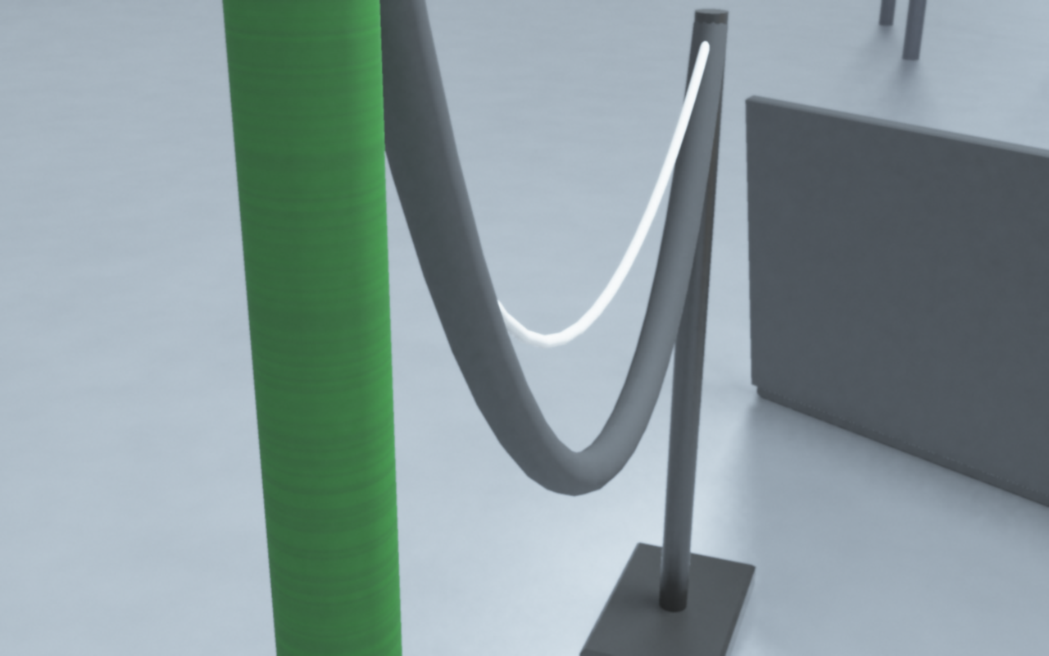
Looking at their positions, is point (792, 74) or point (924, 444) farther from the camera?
point (792, 74)

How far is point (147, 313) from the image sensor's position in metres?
0.94

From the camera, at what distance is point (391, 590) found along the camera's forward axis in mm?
220

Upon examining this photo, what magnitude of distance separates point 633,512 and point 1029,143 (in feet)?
3.36

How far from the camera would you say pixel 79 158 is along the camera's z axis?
1.37m

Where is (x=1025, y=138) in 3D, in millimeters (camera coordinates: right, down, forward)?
(612, -231, 1494)

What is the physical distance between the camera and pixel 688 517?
0.54 metres

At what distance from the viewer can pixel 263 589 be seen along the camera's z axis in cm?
60.2

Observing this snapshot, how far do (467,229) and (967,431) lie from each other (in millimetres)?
531

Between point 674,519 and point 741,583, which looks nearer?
point 674,519

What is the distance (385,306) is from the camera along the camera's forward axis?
0.20m

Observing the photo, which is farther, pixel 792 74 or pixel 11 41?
pixel 11 41

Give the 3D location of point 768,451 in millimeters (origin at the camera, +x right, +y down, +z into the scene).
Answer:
(147, 75, 740)

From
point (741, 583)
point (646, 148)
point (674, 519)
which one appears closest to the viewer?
point (674, 519)

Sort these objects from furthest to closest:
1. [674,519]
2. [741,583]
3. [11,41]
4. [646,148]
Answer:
[11,41] > [646,148] > [741,583] > [674,519]

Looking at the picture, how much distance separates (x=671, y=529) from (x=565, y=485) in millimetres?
211

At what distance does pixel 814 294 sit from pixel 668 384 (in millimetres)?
131

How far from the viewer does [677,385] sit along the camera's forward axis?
0.52 m

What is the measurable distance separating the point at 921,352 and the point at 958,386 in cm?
2.8

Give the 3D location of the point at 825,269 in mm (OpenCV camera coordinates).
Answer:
(178, -35, 724)

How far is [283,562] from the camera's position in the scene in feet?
0.70

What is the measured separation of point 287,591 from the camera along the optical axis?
0.21 metres

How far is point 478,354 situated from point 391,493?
2.49 inches
